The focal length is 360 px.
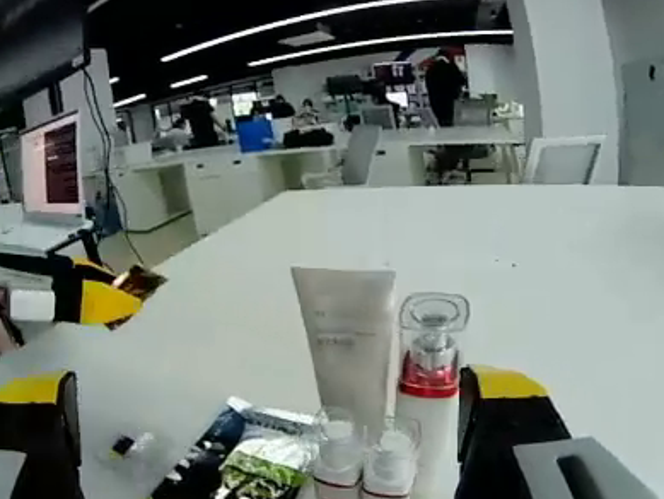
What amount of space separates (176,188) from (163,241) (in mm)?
863

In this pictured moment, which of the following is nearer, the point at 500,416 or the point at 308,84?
the point at 500,416

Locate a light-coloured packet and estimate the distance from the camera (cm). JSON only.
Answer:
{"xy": [270, 421], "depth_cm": 32.7}

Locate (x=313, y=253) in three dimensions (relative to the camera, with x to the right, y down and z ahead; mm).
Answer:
(-38, 9, 732)

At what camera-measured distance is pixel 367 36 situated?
5.29 m

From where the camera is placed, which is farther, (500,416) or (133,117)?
(133,117)

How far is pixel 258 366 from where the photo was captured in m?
0.42

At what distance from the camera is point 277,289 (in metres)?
0.60

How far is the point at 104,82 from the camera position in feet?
13.44

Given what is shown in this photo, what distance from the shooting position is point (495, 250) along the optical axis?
640 millimetres

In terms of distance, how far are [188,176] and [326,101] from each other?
10.913 feet

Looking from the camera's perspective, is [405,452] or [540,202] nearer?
[405,452]

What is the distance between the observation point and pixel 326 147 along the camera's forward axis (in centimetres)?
259.8

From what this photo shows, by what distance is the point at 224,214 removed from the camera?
298.7 centimetres

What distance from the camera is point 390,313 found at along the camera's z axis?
0.668ft

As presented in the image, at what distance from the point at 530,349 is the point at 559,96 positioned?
8.649 feet

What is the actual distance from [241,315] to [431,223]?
492 millimetres

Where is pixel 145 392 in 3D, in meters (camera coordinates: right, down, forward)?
(-0.213, 0.177, 0.367)
